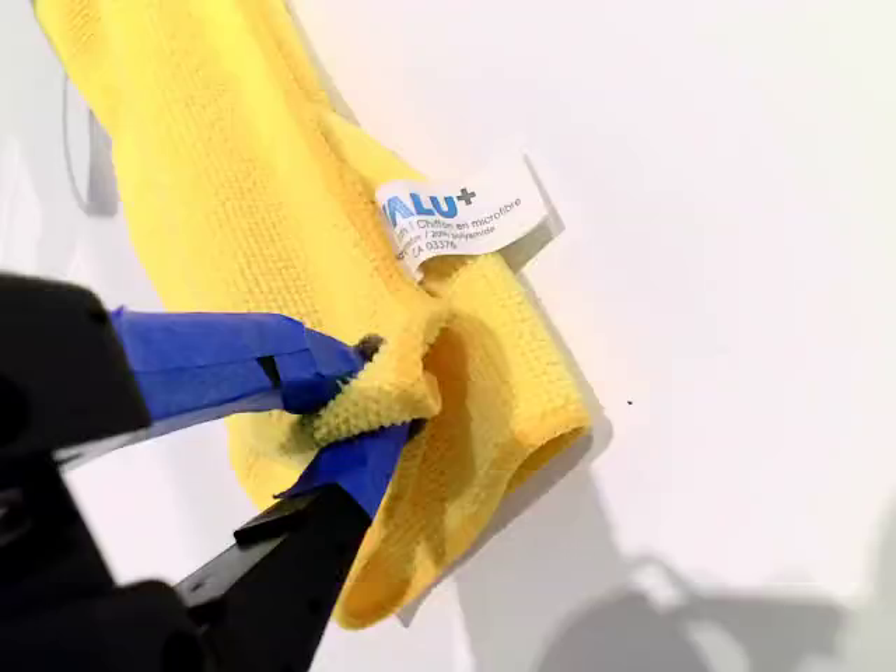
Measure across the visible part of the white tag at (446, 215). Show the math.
Actual span ≈ 3.2 cm
Edge pixels: (390, 236), (533, 183)
Span in the image = √((533 − 390)² + (236 − 183)²) = 153 px
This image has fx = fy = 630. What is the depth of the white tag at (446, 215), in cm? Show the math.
Depth = focal length × actual span / span in the image = 630 × 3.2 / 153 = 13.2 cm
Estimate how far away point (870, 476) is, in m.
0.103
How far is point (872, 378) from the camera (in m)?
0.101
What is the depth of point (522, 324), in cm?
12.6
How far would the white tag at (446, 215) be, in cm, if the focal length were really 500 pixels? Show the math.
Depth = focal length × actual span / span in the image = 500 × 3.2 / 153 = 10.5 cm
